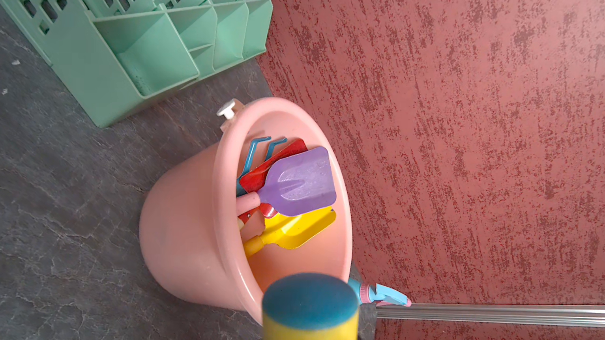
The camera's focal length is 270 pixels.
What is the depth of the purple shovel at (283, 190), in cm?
32.4
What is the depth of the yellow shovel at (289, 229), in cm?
34.9
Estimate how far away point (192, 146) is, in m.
0.38
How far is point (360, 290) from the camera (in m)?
0.46
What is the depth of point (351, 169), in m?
0.65
